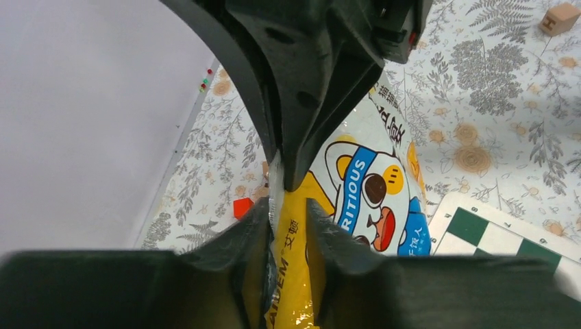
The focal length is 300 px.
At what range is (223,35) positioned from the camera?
0.269ft

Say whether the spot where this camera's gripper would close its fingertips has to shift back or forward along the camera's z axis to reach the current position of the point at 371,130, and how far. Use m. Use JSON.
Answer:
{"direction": "forward", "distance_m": 0.067}

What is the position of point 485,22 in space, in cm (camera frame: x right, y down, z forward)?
(33.0, -24.7, 49.7)

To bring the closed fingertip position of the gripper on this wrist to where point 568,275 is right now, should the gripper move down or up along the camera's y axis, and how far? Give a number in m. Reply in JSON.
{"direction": "down", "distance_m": 0.098}

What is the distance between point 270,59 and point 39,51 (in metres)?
0.392

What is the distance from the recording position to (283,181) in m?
0.151

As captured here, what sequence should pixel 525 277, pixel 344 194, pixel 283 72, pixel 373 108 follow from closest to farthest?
pixel 525 277, pixel 283 72, pixel 344 194, pixel 373 108

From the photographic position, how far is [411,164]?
0.259 m

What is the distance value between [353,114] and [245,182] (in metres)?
0.296

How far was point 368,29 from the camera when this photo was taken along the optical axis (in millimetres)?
93

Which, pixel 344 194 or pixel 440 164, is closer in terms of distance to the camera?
pixel 344 194

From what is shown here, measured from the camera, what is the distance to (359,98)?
0.142m

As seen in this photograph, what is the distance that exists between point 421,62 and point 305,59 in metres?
0.493

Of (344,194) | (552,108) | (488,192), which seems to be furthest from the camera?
(552,108)

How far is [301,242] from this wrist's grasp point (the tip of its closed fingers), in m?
0.024

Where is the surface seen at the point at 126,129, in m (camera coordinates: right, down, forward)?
(-0.258, -0.059, 0.456)

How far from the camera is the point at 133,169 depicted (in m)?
0.476

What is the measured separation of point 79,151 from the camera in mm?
389

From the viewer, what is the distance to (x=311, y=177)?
0.592 feet

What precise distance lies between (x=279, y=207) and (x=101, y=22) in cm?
42.2

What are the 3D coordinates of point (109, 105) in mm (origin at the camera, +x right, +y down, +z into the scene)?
(-265, -91, 423)

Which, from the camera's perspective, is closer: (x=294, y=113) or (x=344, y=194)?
(x=294, y=113)

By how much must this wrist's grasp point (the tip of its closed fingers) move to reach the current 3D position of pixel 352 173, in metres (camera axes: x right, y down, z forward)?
(0.044, -0.015, 0.053)

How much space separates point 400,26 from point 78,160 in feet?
1.426

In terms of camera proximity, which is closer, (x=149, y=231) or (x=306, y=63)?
(x=306, y=63)

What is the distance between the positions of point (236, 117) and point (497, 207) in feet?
1.387

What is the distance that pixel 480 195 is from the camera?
37.4 centimetres
